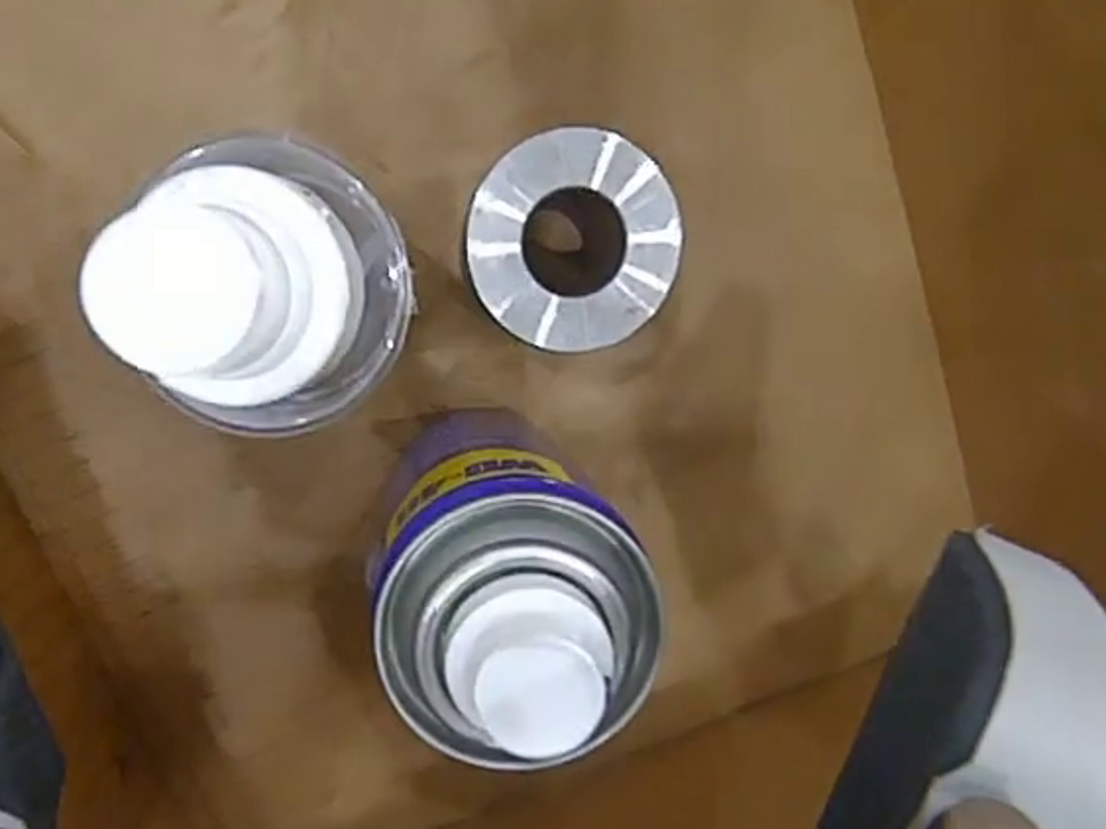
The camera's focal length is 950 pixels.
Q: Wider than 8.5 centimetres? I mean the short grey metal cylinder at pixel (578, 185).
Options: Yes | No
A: No
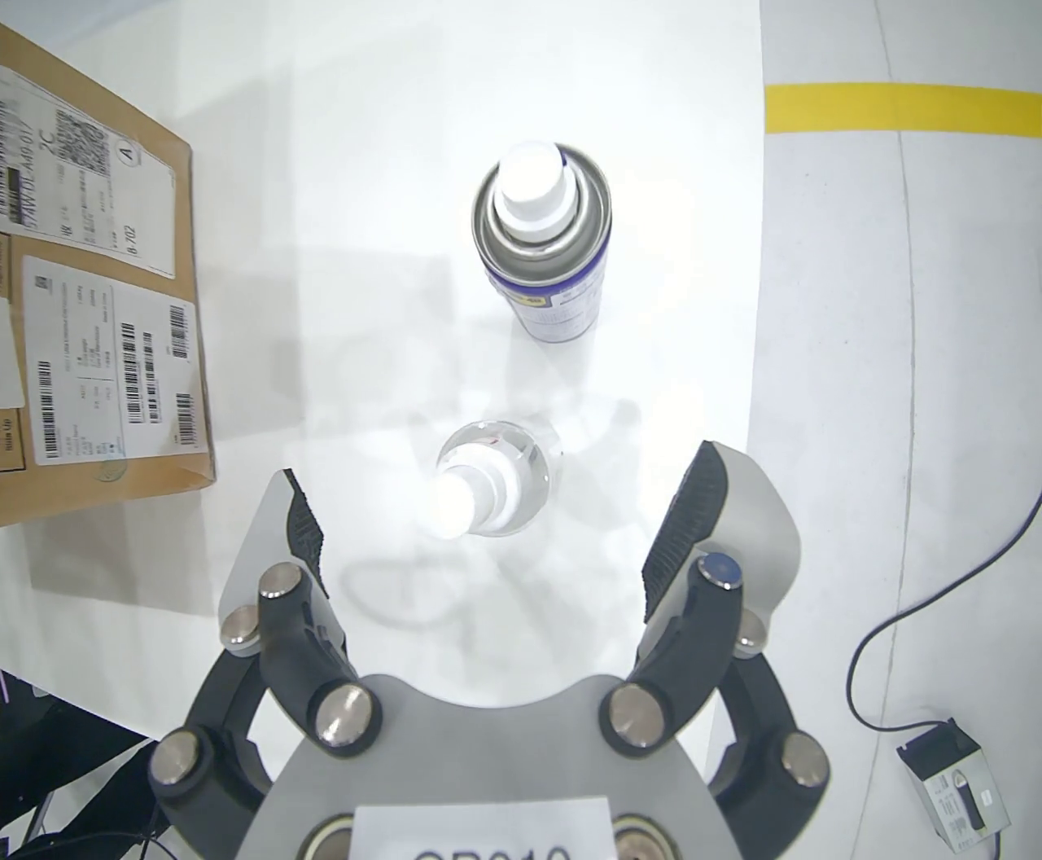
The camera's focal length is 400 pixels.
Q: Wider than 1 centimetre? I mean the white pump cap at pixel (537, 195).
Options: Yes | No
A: Yes
